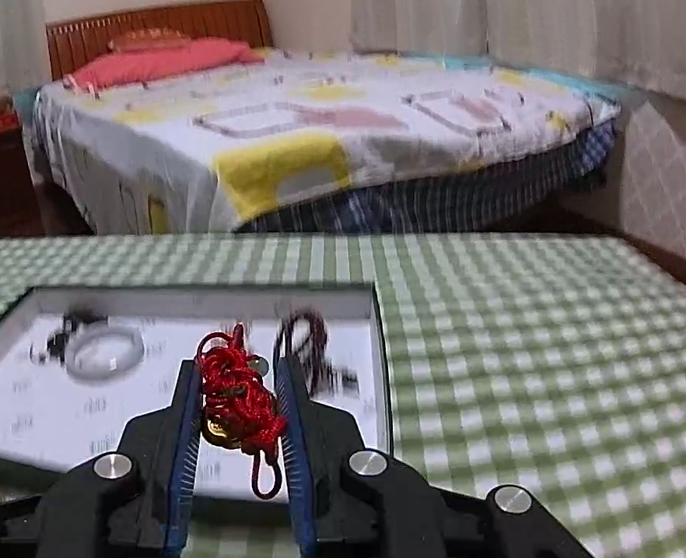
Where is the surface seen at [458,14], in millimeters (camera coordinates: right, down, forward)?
(504, -1015, 1641)

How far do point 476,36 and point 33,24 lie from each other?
2095mm

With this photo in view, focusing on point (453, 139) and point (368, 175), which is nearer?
point (368, 175)

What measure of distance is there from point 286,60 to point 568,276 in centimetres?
206.8

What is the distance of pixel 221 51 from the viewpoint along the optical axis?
211.7 cm

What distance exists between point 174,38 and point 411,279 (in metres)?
2.14

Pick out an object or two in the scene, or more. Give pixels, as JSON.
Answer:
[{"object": "red cord charm", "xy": [235, 396]}]

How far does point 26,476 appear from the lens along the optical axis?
0.738 ft

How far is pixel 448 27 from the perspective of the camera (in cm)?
171.4

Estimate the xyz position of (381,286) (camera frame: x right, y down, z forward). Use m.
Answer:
(0.040, 0.007, 0.493)

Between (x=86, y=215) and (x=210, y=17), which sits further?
(x=210, y=17)

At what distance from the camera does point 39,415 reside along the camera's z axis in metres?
0.29

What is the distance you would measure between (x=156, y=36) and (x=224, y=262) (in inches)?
79.77

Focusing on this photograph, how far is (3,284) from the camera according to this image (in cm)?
48.3

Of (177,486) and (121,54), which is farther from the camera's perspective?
(121,54)

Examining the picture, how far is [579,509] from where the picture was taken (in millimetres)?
240

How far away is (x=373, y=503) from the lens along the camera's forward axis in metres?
0.07

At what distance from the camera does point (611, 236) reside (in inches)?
62.74
